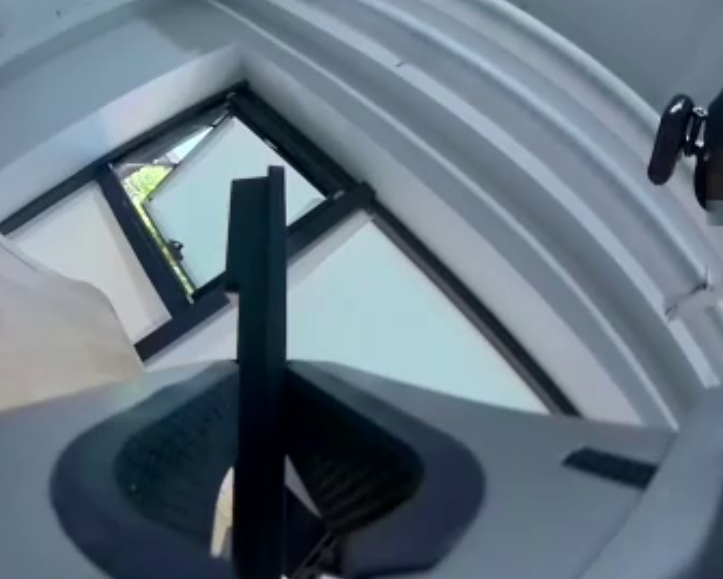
the spot at pixel x=474, y=20 to the spot at pixel x=310, y=199 dist (centimetres):
90.8
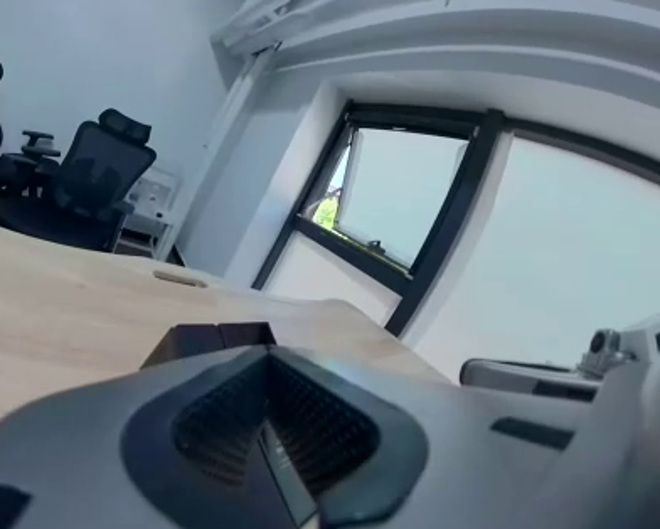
the spot at pixel x=196, y=245 to the telephone seen at x=221, y=341 dist (centimetres):
180.1
